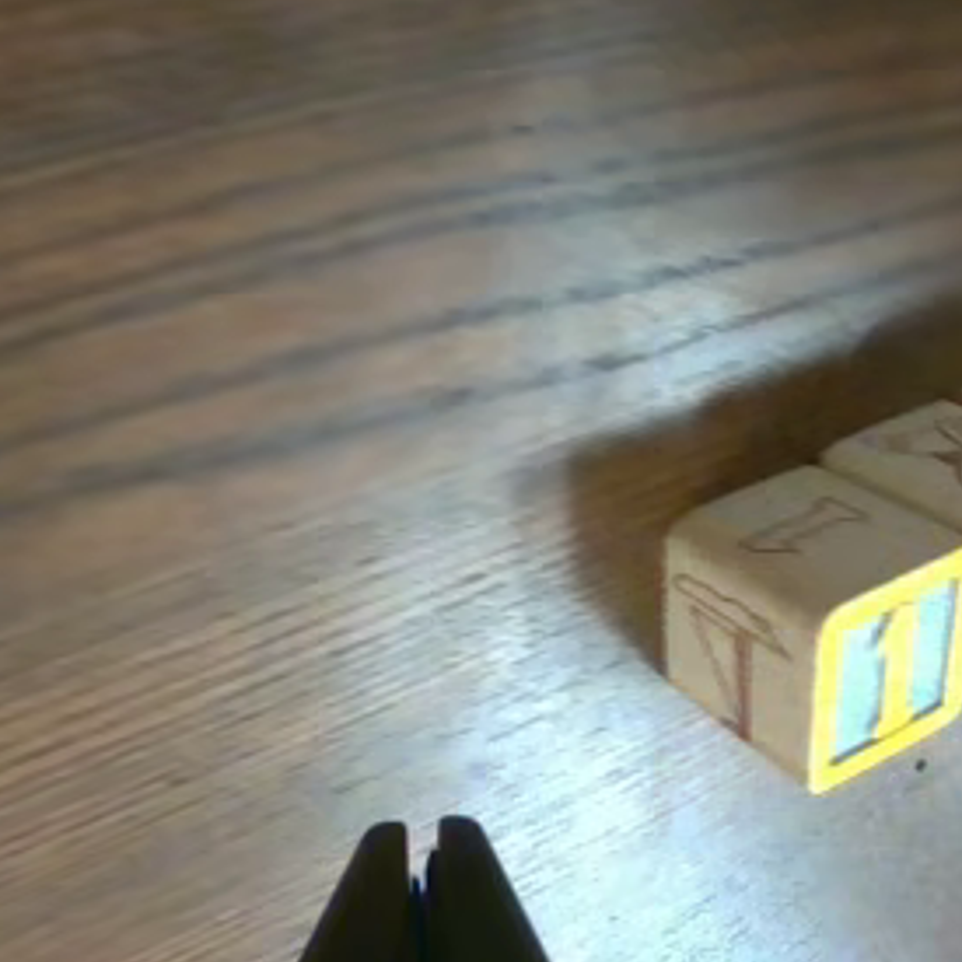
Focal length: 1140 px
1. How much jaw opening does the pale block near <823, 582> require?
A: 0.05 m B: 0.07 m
A: 0.05 m
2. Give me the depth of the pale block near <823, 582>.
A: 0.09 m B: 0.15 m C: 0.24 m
B: 0.15 m
